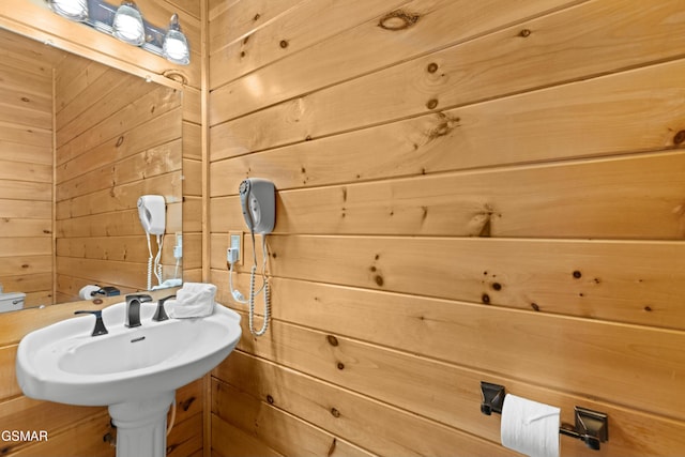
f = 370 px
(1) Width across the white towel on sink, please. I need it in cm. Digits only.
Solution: 15.1
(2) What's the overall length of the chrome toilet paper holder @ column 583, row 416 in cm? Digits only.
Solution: 22.9
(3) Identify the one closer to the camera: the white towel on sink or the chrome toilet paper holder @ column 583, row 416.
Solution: chrome toilet paper holder
